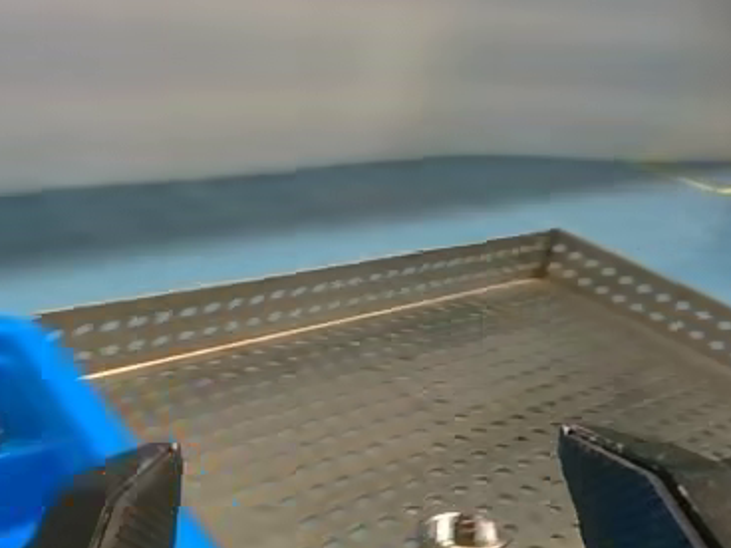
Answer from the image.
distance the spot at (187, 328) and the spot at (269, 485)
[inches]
4.7 inches

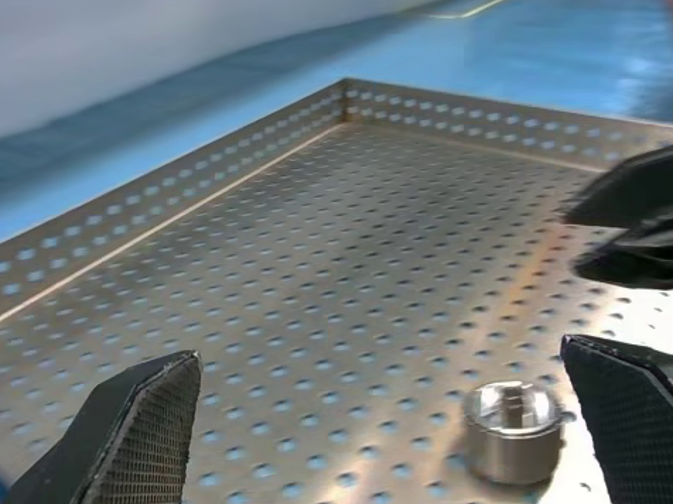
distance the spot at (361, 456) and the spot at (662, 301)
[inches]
6.8 inches

